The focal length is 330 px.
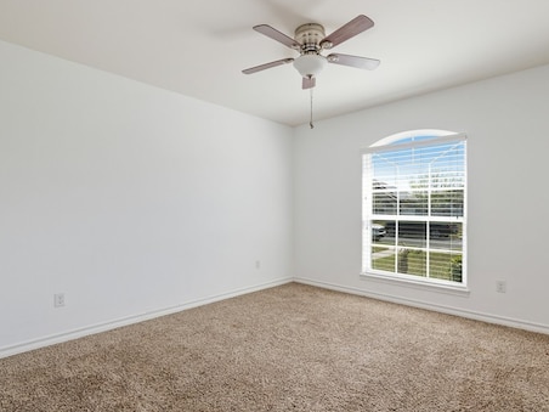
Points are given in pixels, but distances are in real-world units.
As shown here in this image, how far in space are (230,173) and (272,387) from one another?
112 inches

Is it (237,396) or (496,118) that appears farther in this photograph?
(496,118)

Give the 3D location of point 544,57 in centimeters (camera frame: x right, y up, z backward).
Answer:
(236, 129, -289)

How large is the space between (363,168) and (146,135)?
272 cm

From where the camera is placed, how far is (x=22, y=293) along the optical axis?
2734mm

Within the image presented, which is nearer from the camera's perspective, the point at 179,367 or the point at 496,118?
the point at 179,367

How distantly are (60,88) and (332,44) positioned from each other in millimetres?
2372

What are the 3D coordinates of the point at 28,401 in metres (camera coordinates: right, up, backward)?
(-1.51, -1.20, -2.01)

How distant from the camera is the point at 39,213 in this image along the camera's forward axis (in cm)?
284

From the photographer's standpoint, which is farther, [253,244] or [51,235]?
[253,244]

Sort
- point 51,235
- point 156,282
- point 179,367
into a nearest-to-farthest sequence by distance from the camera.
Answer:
1. point 179,367
2. point 51,235
3. point 156,282

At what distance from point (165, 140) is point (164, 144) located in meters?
0.04

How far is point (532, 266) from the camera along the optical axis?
10.0ft

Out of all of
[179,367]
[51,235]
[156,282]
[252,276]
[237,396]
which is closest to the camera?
[237,396]

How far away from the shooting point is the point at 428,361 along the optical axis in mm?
2476

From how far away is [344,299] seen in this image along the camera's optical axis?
4.17m

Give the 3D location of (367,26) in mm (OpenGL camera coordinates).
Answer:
(554, 1061, -1991)

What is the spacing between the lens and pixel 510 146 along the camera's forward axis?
3209 millimetres

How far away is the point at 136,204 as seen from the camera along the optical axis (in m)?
3.47

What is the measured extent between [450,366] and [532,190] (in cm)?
189

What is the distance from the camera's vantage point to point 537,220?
3039 mm

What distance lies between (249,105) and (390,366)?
10.9 feet

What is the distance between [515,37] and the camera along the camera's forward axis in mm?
2558
